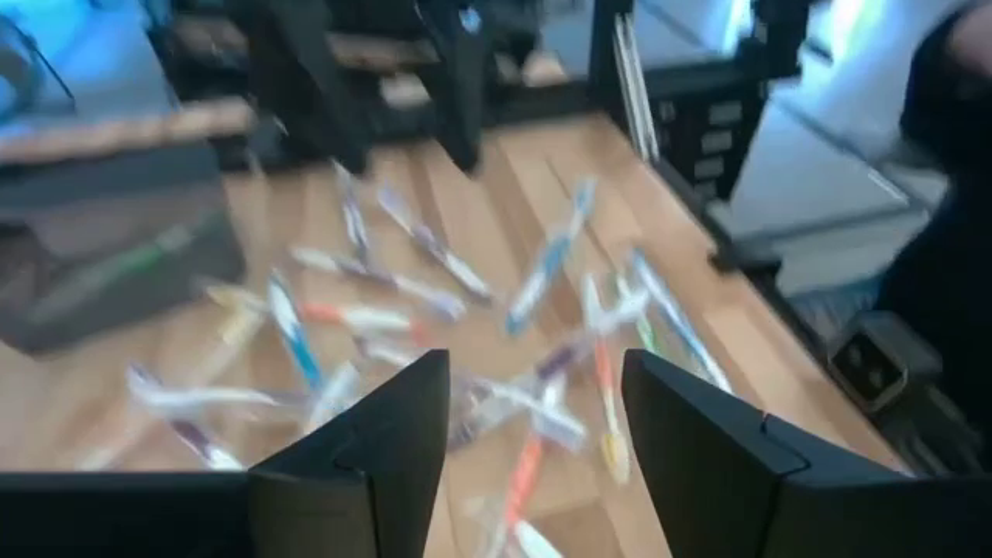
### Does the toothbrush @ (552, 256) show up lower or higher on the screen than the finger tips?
In the picture, the toothbrush @ (552, 256) appears higher than the finger tips.

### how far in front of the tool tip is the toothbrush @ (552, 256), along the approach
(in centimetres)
Approximately 32.9 cm.

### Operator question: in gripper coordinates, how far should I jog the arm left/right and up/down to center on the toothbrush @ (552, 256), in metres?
You'd move 0.036 m to the right and 0.073 m down.

